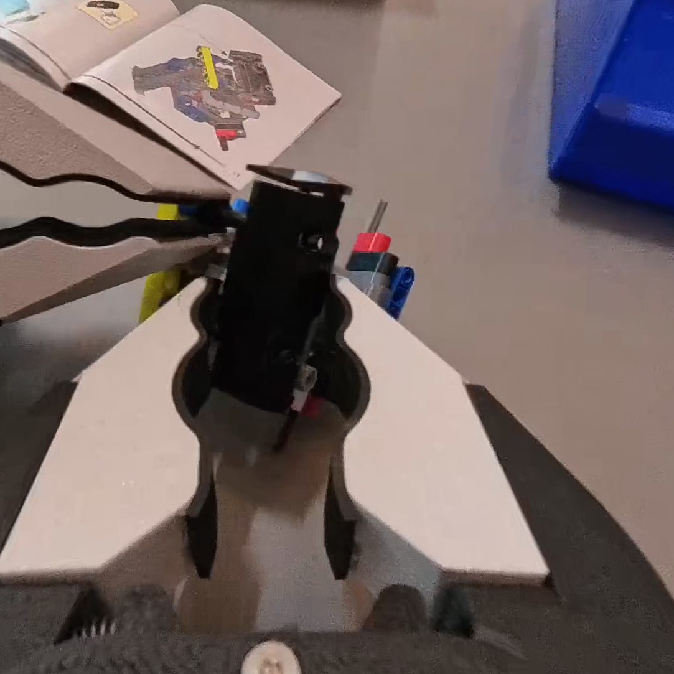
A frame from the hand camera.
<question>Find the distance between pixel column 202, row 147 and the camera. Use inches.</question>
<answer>About 10.2 in.</answer>
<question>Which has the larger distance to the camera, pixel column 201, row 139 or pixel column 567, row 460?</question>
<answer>Pixel column 201, row 139.</answer>
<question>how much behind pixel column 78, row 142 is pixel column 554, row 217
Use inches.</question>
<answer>About 6.6 in.</answer>
